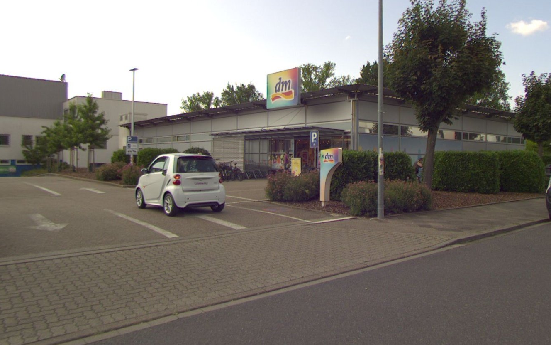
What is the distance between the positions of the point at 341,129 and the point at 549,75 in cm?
1291

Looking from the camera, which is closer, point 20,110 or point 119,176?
point 119,176

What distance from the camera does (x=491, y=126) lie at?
31.0 metres

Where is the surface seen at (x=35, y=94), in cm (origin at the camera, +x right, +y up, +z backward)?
(-3206, 1000, -5548)

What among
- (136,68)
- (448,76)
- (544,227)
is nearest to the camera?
(544,227)

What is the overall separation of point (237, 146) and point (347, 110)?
7.69 meters

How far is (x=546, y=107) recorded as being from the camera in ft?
74.6

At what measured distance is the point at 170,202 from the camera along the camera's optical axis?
34.3ft

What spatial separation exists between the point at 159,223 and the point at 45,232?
7.25 ft

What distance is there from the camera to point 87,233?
8047mm

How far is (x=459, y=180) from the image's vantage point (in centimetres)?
1807

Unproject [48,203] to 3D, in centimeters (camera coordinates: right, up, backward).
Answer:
(-704, -92, -1301)

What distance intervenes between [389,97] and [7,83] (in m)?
51.7

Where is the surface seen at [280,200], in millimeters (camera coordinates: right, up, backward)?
(159, -877, -13626)

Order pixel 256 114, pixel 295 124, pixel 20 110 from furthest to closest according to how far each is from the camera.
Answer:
pixel 20 110
pixel 256 114
pixel 295 124

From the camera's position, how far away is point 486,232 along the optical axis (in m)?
9.09

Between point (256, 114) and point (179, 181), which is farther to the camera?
point (256, 114)

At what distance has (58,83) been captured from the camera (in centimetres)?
5713

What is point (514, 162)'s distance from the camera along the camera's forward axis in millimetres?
18767

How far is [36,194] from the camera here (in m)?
16.5

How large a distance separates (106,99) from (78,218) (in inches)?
1912

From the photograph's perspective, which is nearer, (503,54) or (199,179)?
(199,179)

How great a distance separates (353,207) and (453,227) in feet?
8.40
